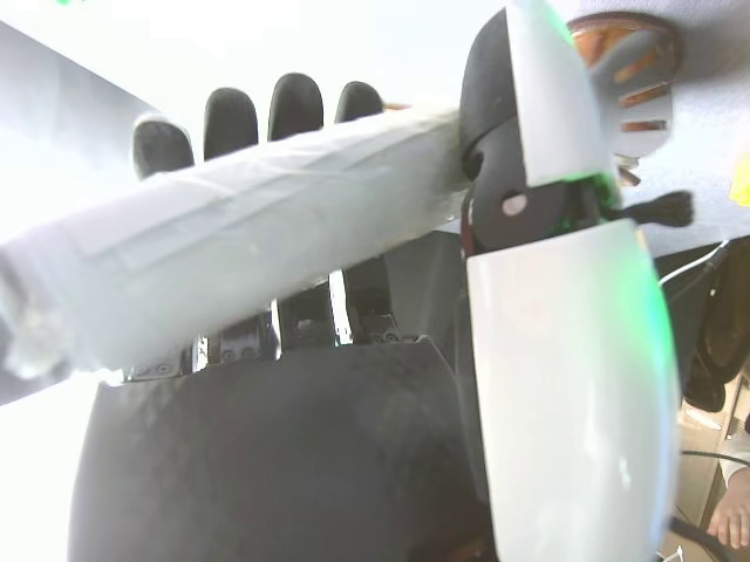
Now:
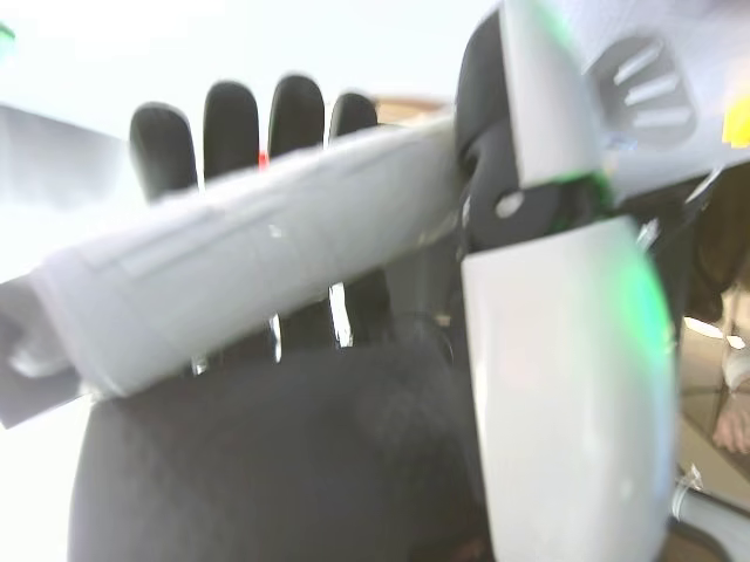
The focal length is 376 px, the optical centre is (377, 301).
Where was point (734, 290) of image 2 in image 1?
[736, 385]
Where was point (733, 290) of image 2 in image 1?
[735, 385]
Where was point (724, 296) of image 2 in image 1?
[727, 389]
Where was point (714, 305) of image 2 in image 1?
[714, 393]
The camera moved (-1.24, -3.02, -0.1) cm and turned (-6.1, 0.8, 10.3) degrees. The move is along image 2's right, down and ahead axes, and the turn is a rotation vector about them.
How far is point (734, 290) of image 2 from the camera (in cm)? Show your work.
Same point in image 1: (736, 385)
Lens distortion: too large to triangulate
Depth ≈ 90.8 cm
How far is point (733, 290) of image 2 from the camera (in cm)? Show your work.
Same point in image 1: (735, 385)
Lens distortion: too large to triangulate
Depth ≈ 91.1 cm
